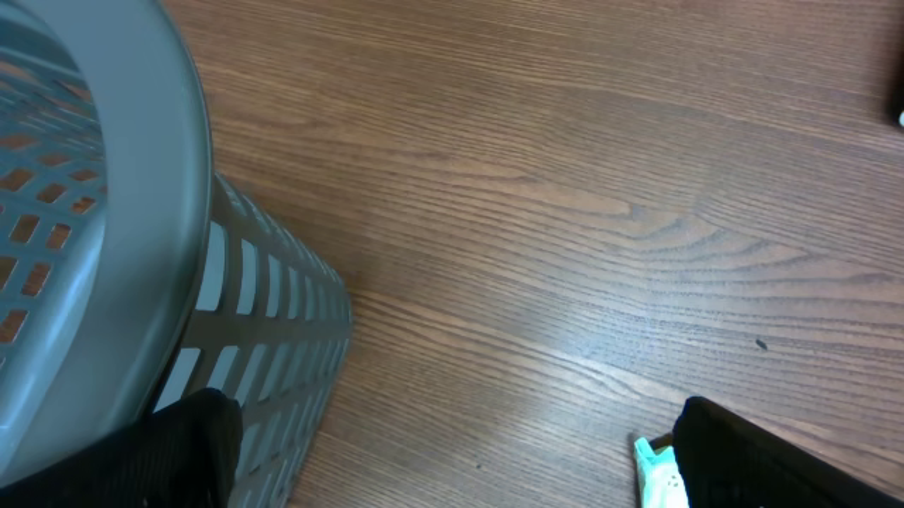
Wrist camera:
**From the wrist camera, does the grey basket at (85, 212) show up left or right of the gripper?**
Left.

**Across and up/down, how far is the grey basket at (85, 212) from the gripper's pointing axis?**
0.253 m to the left, 0.038 m down.

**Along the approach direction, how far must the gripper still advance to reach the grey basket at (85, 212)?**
0.221 m.

